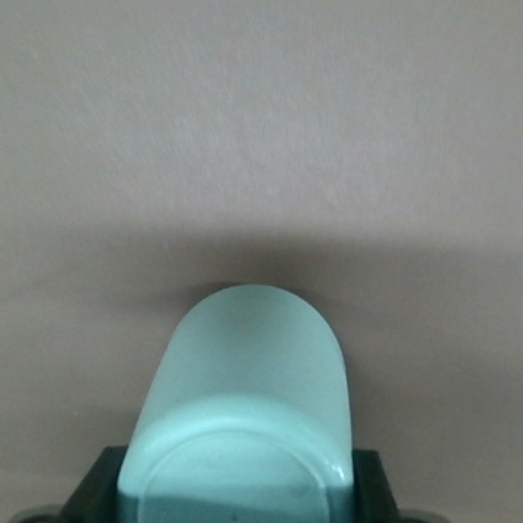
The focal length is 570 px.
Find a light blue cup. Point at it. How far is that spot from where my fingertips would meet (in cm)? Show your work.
Where the fingertips would meet: pixel (244, 478), depth ≈ 16.4 cm
Light blue cup: pixel (238, 471), depth ≈ 12.6 cm
Forward = object depth - fingertip depth = 12.6 - 16.4 = -3.8 cm
Right of the fingertips ≈ 0.1 cm
Down from the fingertips ≈ -1.5 cm
Straight-line distance = √(forward² + right² + down²) = √((-3.8)² + 0.1² + (-1.5)²) = 4.1 cm
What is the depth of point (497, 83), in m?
0.203
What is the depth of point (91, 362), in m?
0.214
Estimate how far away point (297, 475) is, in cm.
12.6
